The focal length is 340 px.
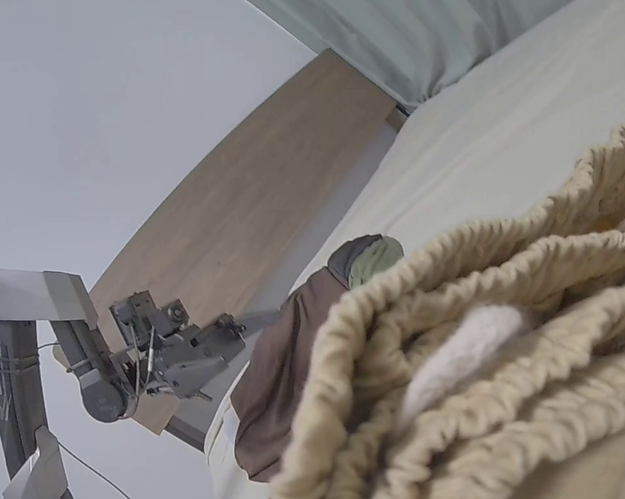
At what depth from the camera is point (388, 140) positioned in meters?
1.34

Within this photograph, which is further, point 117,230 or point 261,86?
point 261,86

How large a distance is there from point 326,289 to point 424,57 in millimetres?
1035

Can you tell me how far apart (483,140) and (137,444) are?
1.18 m

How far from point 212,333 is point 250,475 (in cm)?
23.2

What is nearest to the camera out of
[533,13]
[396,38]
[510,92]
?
[510,92]

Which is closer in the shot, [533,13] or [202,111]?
[533,13]

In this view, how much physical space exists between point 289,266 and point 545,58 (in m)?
0.92

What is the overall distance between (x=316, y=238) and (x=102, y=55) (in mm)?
1057

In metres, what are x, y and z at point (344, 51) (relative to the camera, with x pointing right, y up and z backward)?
(0.110, 0.828, -1.287)

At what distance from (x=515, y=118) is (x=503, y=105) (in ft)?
0.36

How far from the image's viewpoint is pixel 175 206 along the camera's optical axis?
3.384 ft

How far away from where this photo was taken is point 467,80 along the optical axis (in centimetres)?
97.5

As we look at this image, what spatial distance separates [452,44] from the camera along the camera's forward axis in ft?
3.35

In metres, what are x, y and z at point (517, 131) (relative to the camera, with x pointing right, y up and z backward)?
(0.320, 0.191, -0.455)

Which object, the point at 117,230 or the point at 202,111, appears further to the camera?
the point at 202,111

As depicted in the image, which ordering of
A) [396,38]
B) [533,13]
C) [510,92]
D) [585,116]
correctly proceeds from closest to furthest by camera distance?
[585,116], [510,92], [533,13], [396,38]

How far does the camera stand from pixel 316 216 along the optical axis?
1.17 metres

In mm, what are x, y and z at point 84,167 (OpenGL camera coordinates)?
(-747, 258, -997)

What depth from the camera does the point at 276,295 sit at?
42.09 inches

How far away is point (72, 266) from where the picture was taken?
0.94 metres

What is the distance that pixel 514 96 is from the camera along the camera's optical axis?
553mm

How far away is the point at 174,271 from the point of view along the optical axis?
987 mm
